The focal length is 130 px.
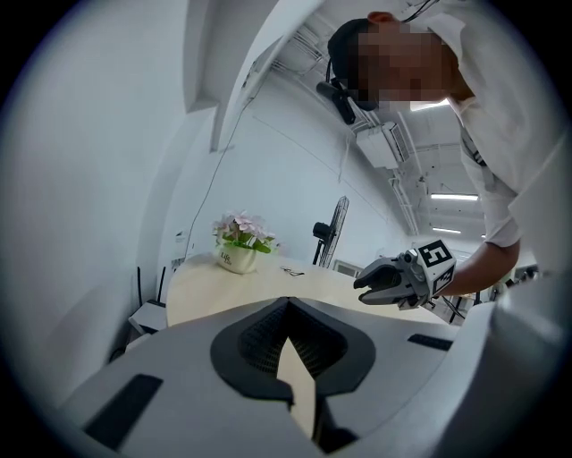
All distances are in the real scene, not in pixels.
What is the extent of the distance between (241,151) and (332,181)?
1.360m

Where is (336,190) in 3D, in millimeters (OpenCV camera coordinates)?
(747, -616, 2032)

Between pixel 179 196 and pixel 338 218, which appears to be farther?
pixel 338 218

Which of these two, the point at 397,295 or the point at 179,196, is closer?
the point at 397,295

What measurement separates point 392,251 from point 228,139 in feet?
16.792

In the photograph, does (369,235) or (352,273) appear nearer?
(352,273)

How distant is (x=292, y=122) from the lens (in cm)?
147.9

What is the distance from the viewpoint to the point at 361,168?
2351 mm

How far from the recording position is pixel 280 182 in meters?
1.508

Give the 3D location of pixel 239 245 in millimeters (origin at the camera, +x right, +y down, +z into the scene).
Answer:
(-136, 46, 356)

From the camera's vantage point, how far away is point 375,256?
3067mm

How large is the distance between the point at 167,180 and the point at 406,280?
820mm

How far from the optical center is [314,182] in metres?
1.775

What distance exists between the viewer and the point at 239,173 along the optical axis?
1.246 metres

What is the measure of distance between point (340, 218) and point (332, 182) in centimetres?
91.4

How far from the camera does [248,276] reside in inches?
15.74

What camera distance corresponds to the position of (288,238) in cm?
165.4

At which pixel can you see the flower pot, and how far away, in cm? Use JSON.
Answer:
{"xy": [239, 257], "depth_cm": 35.8}
